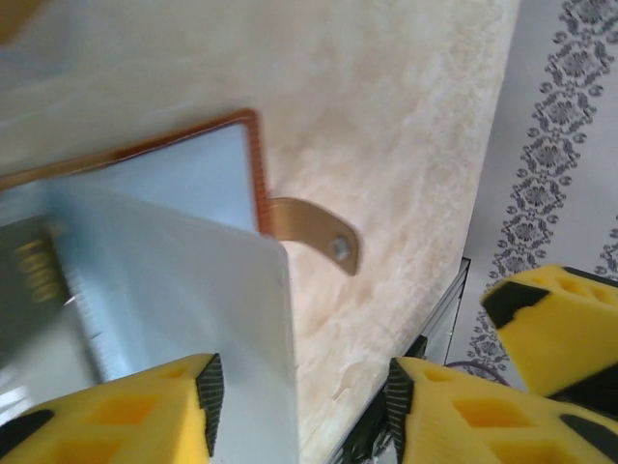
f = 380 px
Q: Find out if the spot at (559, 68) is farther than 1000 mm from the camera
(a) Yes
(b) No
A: b
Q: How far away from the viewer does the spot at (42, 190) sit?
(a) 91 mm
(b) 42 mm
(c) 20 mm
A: a
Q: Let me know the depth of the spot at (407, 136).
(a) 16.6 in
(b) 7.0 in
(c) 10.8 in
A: c
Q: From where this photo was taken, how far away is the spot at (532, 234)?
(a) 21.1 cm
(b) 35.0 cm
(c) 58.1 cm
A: c
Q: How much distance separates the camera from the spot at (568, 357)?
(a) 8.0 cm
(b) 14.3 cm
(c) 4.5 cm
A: b
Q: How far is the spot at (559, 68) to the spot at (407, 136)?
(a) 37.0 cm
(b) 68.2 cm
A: a
